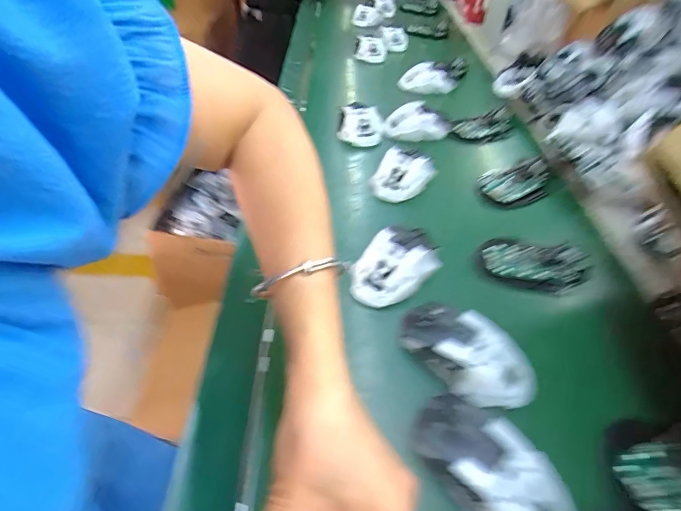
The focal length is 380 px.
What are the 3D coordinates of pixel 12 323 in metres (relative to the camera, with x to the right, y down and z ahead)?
(-0.127, 0.026, 0.149)

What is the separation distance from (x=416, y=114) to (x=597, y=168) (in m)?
0.265

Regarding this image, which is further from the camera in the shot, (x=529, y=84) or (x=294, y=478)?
(x=529, y=84)

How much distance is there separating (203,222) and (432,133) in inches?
23.33

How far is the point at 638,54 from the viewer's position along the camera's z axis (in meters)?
0.574

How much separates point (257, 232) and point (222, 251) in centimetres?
67.9

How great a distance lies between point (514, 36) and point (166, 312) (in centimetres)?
116.6

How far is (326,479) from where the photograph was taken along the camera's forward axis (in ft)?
0.637

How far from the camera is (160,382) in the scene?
107.0 centimetres

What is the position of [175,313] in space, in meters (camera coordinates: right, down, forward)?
(-0.477, 0.168, 1.107)

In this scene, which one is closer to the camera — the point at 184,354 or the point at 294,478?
the point at 294,478

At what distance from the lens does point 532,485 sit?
0.839 feet

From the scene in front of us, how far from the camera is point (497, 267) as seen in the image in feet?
1.380

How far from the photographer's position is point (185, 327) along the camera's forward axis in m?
1.104

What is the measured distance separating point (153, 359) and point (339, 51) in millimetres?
1151

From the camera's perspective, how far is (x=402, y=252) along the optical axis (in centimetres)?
39.3

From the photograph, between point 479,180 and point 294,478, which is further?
point 479,180

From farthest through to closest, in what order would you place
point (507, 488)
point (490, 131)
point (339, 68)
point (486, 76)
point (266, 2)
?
point (339, 68) → point (266, 2) → point (486, 76) → point (490, 131) → point (507, 488)

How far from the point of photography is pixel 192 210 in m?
0.944

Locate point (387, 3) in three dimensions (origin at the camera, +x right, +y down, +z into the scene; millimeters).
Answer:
(127, -680, 1035)

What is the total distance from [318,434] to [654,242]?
0.448 m

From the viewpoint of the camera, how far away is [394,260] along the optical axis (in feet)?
1.283

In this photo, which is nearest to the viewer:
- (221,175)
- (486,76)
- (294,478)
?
(294,478)
